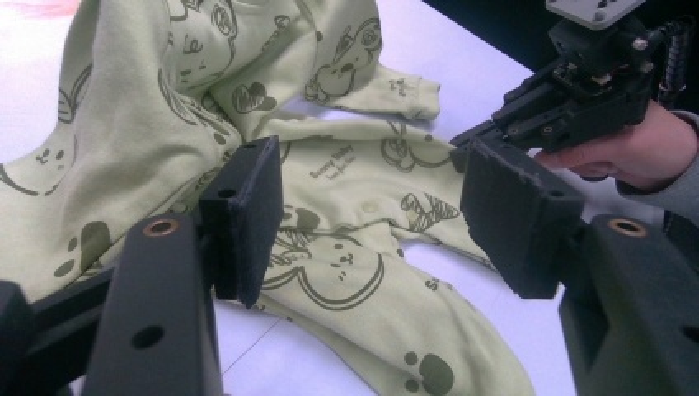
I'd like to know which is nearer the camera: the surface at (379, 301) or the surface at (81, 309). The surface at (81, 309)
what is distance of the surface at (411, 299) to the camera 7.2 in
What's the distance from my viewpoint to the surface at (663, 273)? 2.5 in
